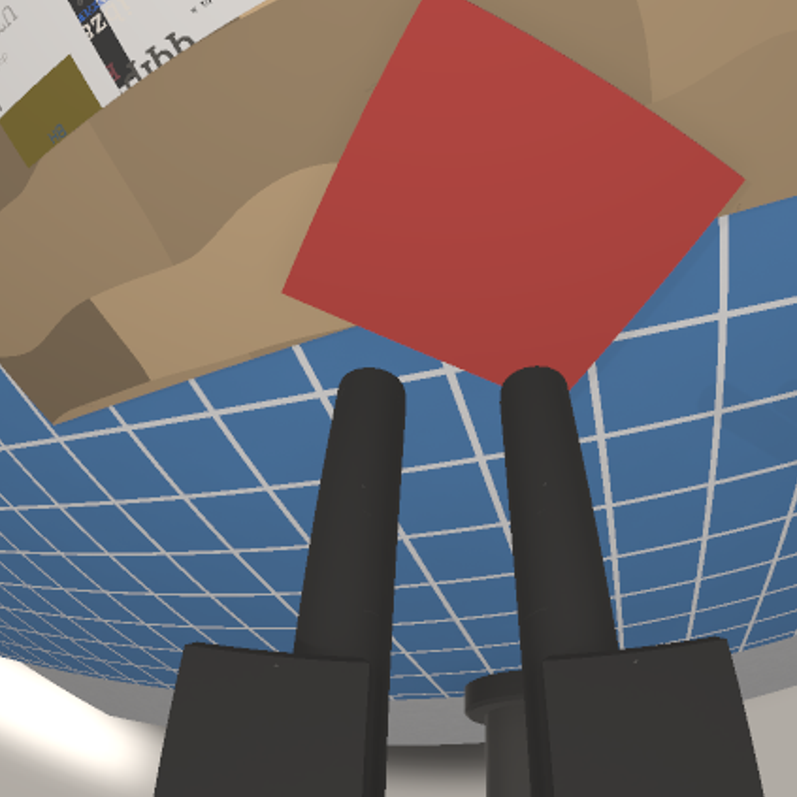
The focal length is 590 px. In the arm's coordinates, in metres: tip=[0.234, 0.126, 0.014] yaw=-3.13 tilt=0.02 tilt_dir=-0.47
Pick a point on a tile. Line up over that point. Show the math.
Tile: pixel (502, 202)
Spot straight below the gripper: (456, 227)
Gap right in the image ≈ 0.012 m
Gap up in the image ≈ 0.007 m
Image right, in the arm's axes = (cos(yaw), sin(yaw)) = (cos(-3.13), sin(-3.13)) = (-1.000, -0.012)
Image up, in the arm's axes = (-sin(yaw), cos(yaw)) = (0.012, -1.000)
Move = gap right * image right + gap up * image up = 0.012 * (-1.000, -0.012) + 0.007 * (0.012, -1.000) = (-0.012, -0.007) m
Goal = tip + move = (0.234, 0.126) + (-0.012, -0.007) = (0.222, 0.119) m
Distance to move = sqrt((-0.012)^2 + (-0.007)^2) = 0.014 m
Lined up to begin with (within 0.02 m)? 0.014 < 0.02, so yes
